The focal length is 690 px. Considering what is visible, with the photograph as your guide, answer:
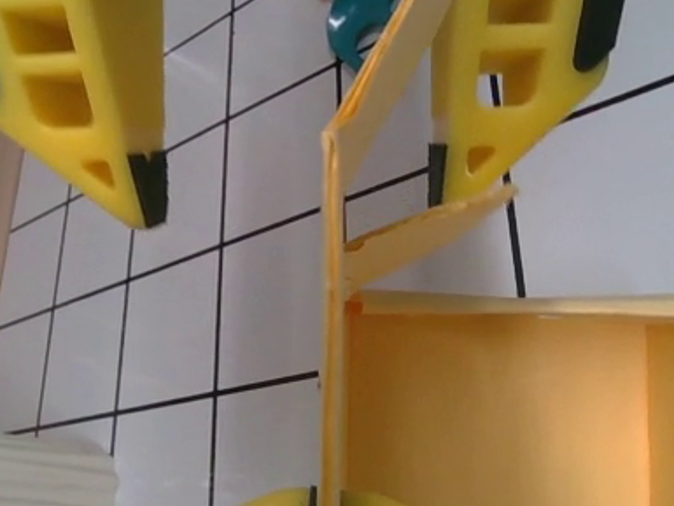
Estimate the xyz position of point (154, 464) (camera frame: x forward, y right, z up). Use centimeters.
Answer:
(43.6, -11.7, -13.6)

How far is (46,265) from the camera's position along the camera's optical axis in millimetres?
598

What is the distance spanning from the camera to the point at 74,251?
57.6 cm

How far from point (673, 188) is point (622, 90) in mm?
56

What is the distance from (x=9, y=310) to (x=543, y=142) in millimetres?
496

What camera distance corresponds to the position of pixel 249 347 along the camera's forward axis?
0.417m

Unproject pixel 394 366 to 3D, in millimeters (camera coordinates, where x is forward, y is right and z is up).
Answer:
(207, 17, -34)

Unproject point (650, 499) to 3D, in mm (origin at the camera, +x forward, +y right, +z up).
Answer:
(213, 97, -76)

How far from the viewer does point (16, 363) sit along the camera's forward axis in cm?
57.9

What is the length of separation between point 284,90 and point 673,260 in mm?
280

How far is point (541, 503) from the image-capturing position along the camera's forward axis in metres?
0.208

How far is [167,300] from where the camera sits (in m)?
0.479

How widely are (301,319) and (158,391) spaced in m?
0.126

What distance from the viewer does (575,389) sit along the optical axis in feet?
0.707

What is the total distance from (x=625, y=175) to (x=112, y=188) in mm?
248

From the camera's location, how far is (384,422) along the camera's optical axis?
0.665 ft

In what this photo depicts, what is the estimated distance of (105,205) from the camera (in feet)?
0.422

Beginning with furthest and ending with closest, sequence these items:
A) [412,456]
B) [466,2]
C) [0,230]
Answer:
[0,230] > [412,456] > [466,2]

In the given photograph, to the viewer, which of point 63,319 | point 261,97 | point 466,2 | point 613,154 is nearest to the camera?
point 466,2

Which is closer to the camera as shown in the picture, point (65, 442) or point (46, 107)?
point (46, 107)

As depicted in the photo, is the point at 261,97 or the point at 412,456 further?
the point at 261,97

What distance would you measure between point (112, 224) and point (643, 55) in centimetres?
40.0

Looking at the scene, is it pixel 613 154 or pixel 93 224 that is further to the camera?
pixel 93 224
